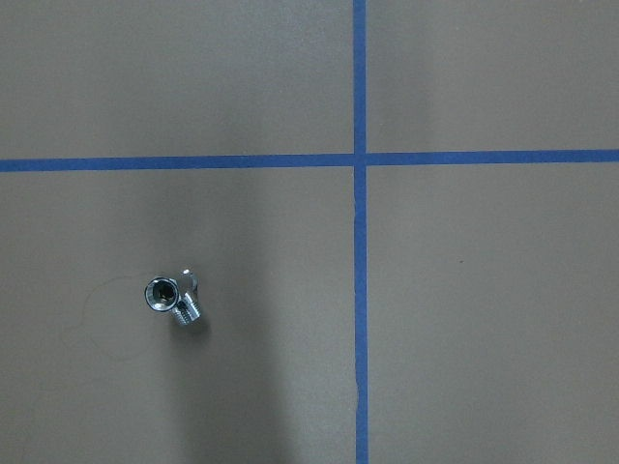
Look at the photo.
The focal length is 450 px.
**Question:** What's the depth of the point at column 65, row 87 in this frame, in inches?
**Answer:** Looks like 14.3in.

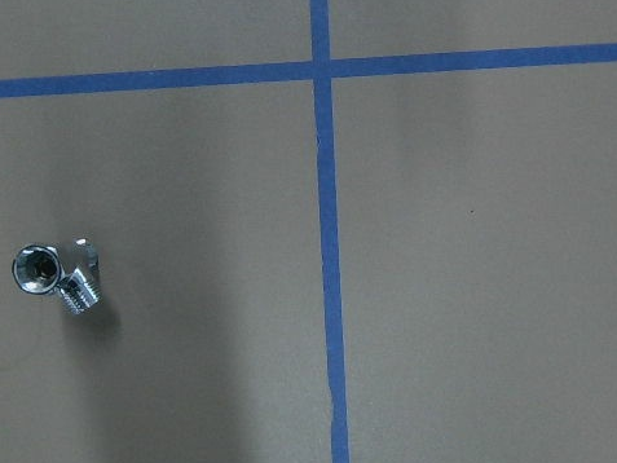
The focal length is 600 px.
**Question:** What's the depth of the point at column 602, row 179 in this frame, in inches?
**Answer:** Looks like 13.5in.

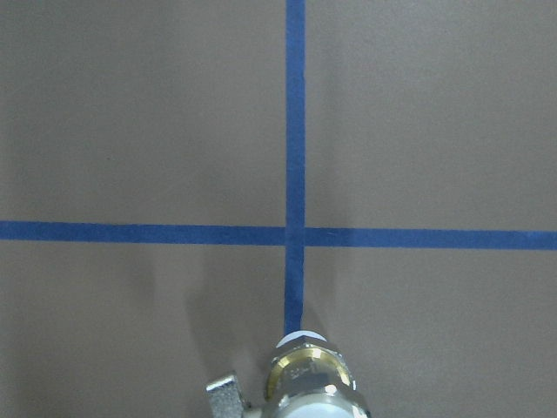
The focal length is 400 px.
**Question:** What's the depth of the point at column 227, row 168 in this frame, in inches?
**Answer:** Looks like 8.5in.

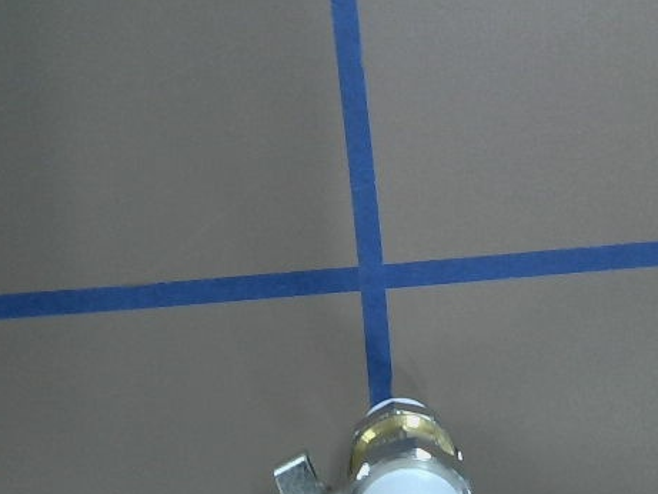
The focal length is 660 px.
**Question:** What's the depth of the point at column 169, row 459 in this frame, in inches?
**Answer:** Looks like 10.9in.

